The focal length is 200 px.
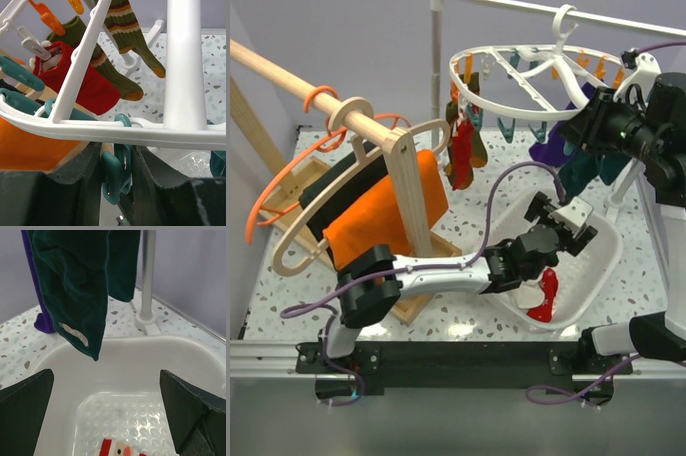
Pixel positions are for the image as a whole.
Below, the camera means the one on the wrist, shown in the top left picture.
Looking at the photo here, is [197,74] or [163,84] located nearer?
[197,74]

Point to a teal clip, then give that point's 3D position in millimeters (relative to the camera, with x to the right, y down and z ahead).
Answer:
(115,183), at (2, 43, 117)

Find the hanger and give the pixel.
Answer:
(180, 136)

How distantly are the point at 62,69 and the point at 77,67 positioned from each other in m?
0.142

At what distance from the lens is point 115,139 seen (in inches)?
4.23

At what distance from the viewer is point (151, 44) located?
0.701 m

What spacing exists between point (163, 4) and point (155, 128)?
657 mm

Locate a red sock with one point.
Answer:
(86,86)

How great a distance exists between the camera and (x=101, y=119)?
27.63 inches

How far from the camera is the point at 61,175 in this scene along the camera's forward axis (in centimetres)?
7.2

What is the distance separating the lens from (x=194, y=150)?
20.84 inches

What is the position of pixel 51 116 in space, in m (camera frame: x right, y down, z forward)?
(-0.036, 0.002, 0.116)

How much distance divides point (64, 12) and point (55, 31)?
0.528 meters

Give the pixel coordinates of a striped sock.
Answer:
(120, 27)

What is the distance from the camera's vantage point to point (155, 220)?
6.1 cm

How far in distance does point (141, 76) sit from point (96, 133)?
601mm

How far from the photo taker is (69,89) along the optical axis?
13.5cm

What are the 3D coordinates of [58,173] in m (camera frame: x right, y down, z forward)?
(-0.020, 0.023, 0.073)

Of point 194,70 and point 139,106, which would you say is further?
point 139,106

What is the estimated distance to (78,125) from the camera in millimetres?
108
